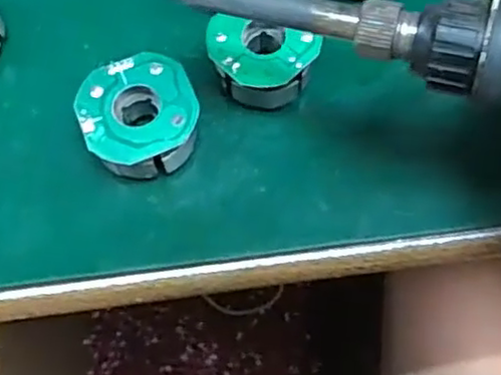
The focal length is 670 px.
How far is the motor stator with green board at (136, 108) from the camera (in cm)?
18.6
